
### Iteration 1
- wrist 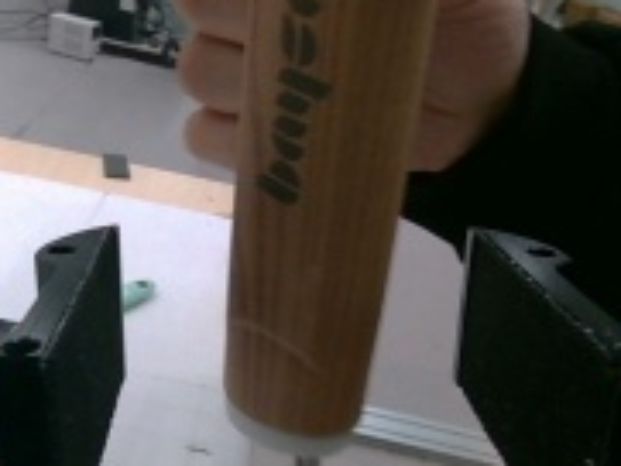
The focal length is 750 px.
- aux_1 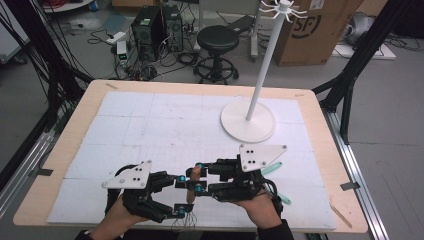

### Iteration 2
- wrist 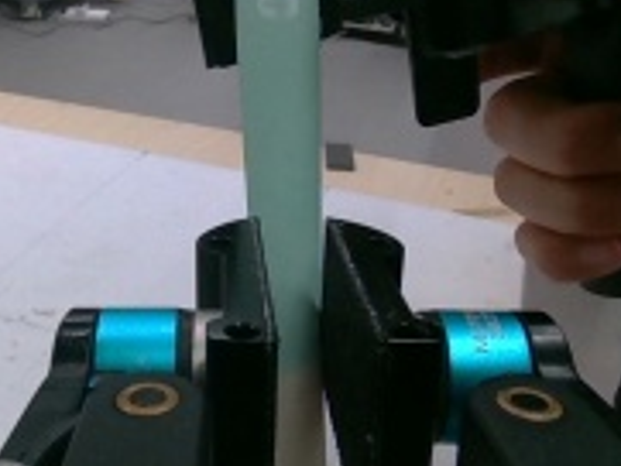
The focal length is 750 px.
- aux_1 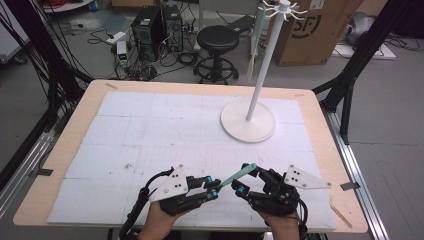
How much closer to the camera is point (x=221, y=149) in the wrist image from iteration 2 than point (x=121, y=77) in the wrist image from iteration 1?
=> 93.8 inches
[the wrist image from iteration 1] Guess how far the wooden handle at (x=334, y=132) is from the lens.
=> ~4.1 inches
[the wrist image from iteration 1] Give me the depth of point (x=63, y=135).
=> ~89.3 inches
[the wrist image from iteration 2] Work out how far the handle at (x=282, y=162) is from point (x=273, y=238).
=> ~0.5 inches
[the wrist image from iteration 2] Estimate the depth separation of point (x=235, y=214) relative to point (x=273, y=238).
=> ~13.3 inches
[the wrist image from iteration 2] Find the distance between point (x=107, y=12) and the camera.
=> ~128.0 inches
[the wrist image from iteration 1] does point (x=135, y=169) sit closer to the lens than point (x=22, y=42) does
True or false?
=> True
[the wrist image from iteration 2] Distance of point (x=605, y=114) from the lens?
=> ~7.2 inches
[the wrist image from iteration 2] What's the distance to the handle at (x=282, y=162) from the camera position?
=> ~4.1 inches
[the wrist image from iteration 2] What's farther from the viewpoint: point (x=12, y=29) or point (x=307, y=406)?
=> Point (x=12, y=29)
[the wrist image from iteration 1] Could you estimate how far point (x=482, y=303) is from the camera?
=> ~4.1 inches
